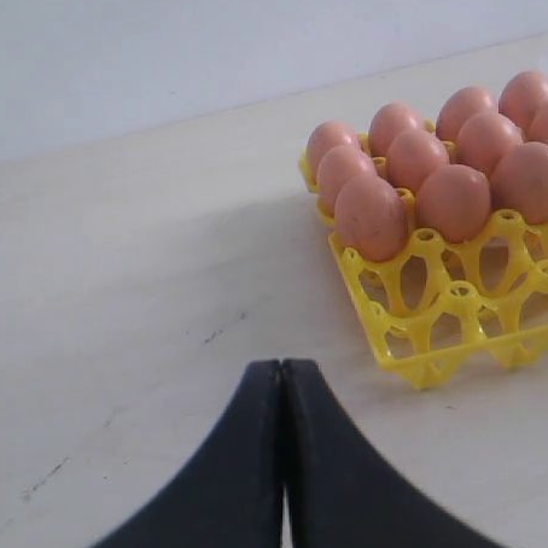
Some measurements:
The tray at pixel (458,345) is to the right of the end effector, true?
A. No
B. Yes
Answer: B
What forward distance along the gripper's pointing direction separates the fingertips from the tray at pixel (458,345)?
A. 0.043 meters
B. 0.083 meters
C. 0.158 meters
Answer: C
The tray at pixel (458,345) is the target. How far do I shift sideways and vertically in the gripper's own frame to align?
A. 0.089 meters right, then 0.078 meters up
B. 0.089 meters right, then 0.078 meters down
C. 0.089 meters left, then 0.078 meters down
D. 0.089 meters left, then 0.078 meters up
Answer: B
